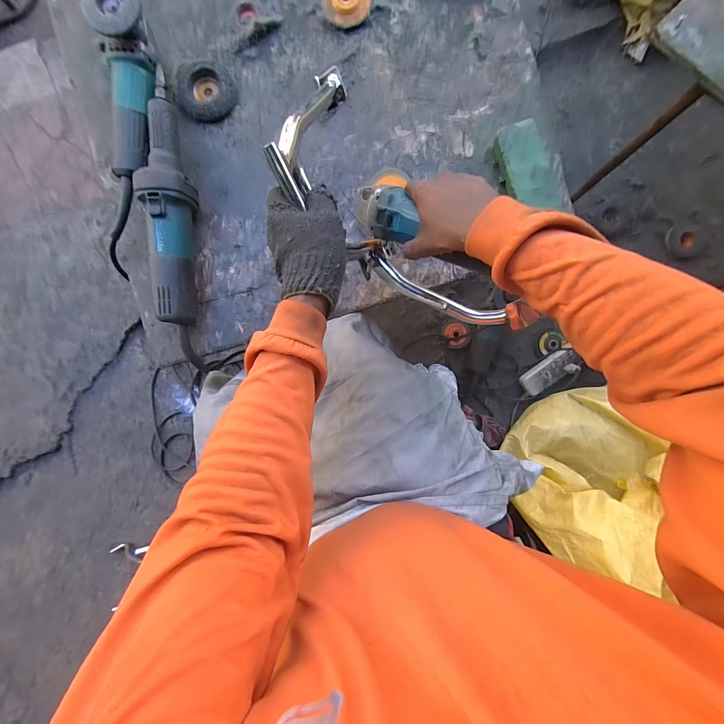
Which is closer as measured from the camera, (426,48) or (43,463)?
(426,48)

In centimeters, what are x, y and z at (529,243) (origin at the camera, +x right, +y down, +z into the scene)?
(14.9, -10.5, 28.4)

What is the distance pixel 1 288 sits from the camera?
0.92 m

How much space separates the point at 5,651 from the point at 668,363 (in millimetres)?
1979

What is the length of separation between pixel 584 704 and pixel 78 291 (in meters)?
1.25

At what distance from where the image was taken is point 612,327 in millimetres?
260

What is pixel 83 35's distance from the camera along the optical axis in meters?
0.54

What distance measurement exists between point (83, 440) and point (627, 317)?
1337 mm

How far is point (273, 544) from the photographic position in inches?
10.59

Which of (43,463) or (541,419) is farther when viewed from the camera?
(43,463)

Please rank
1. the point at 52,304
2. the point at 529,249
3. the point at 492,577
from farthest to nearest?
the point at 52,304, the point at 529,249, the point at 492,577

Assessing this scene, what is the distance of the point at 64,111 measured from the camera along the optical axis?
0.88 meters

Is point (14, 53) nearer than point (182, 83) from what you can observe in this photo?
No

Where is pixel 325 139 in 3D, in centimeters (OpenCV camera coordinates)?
(-6.0, -37.0, 53.2)

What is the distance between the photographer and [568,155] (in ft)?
2.94

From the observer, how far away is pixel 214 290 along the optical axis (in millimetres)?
549

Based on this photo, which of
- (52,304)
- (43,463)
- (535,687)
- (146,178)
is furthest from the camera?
(43,463)

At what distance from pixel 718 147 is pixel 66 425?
79.58 inches

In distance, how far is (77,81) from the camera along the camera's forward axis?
21.03 inches

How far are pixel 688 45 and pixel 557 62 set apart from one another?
0.53m

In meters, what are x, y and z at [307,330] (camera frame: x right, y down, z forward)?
(-0.054, -0.031, 0.316)

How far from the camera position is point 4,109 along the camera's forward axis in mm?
870

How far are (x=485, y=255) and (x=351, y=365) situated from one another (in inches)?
9.30
